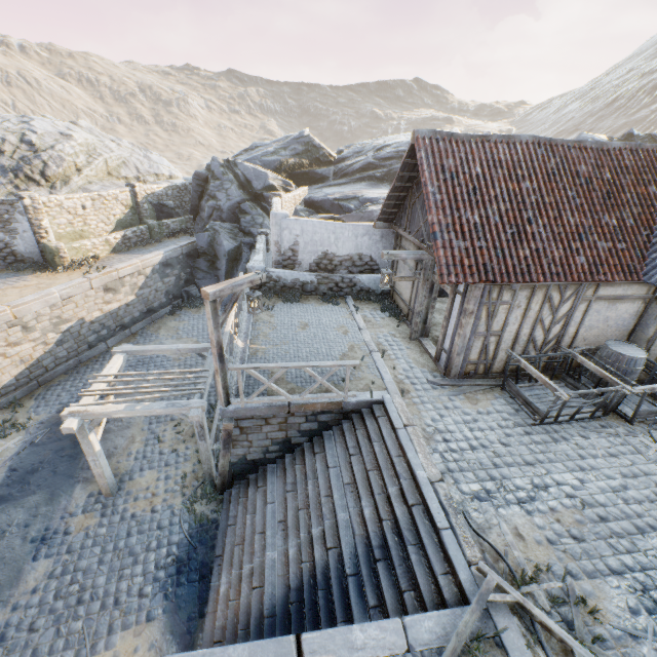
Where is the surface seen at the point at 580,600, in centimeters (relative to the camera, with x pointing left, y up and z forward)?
(-363, -391, 473)

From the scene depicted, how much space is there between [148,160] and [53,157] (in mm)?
7800

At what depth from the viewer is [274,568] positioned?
6859mm

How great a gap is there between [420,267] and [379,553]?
24.0 ft

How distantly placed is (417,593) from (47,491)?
10.2 m

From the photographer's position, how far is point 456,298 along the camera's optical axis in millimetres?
8648

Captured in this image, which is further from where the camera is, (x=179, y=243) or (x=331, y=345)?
(x=179, y=243)

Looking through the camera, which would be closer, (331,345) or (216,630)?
(216,630)

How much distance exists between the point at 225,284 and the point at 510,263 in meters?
6.64

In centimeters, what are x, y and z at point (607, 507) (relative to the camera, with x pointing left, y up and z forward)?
(-510, -328, 601)

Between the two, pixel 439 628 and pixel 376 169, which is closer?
pixel 439 628

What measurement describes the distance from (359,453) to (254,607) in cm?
358

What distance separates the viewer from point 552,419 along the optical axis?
7.81 metres

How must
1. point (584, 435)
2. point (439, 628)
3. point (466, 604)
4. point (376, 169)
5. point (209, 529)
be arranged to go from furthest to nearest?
point (376, 169), point (209, 529), point (584, 435), point (466, 604), point (439, 628)

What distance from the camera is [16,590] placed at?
725cm

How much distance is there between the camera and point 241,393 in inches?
302

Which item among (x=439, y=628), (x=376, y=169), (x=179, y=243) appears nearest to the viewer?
(x=439, y=628)

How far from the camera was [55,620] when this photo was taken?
6.83 m

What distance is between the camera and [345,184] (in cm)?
2459

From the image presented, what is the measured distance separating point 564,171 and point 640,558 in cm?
891

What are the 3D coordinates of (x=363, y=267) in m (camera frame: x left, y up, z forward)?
(-1.50, 2.58, 13.90)

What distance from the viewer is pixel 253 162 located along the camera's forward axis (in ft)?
80.3

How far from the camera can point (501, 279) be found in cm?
772
